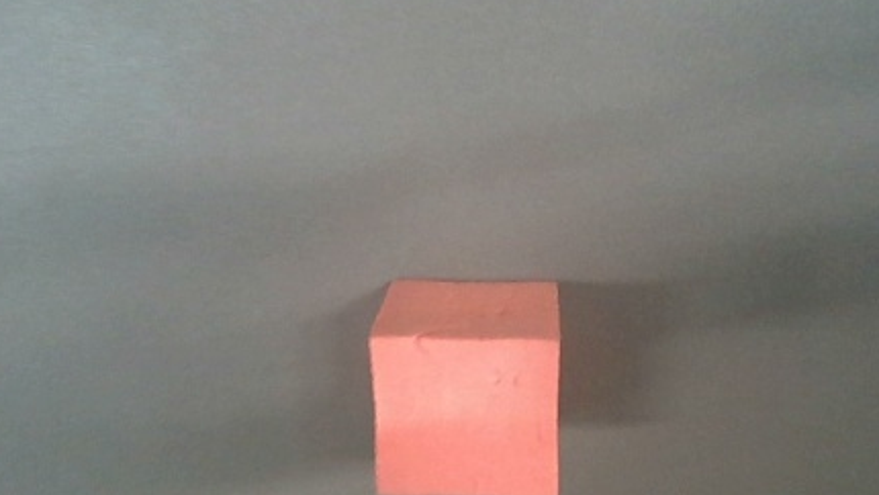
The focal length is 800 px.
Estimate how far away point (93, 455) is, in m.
0.336
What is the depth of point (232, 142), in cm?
28.5
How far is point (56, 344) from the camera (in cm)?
31.8
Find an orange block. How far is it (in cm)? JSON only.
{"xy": [463, 393], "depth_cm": 25.0}
